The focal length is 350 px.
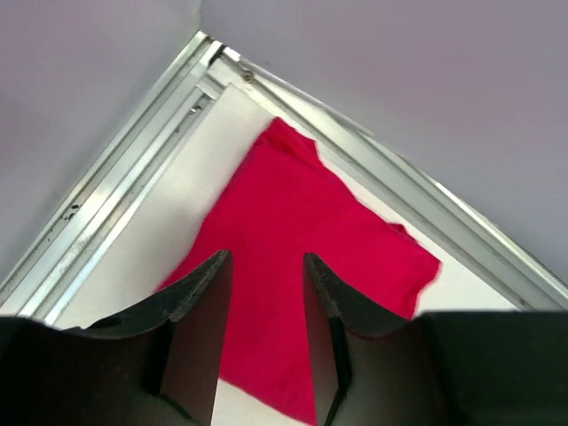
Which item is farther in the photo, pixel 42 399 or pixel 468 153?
pixel 468 153

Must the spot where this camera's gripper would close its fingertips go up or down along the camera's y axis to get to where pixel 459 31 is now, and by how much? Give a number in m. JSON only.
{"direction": "up", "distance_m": 0.131}

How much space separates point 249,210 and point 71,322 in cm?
17.9

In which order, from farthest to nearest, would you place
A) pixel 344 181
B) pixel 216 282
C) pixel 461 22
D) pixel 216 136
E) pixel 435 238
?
pixel 435 238 → pixel 344 181 → pixel 216 136 → pixel 461 22 → pixel 216 282

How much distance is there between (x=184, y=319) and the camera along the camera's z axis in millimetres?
76

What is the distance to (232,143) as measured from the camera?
0.339 metres

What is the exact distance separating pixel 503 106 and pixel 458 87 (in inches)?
1.31

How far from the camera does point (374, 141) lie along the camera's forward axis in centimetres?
38.3

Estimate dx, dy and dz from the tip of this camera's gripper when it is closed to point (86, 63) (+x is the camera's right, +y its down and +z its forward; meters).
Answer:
(-0.120, -0.117, 0.071)

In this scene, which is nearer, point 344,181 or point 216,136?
point 216,136

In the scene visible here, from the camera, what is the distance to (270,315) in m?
0.324

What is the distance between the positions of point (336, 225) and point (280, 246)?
0.060 m

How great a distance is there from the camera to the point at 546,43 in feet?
0.623

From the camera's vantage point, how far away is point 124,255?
0.303 m

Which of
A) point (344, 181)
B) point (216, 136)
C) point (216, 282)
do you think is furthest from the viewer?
point (344, 181)

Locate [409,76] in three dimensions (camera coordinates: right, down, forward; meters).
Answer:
(0.099, -0.109, 0.265)

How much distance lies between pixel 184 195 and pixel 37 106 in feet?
0.453

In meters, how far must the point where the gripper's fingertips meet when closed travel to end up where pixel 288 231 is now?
0.187

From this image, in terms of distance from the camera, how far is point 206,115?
33.3 cm

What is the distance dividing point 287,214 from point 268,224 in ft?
0.067

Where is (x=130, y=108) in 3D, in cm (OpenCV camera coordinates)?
(-13.5, -9.9, 30.9)

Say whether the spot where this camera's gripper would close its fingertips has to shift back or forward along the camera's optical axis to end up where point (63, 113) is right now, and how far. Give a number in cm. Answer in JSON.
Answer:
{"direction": "forward", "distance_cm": 8.2}

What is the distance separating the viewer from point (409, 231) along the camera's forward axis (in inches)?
15.53

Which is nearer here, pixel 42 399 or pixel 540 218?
pixel 42 399

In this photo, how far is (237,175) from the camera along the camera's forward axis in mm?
330

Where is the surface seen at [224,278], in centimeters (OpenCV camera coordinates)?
(-2.1, 2.3, 13.3)

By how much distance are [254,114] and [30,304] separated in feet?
0.852
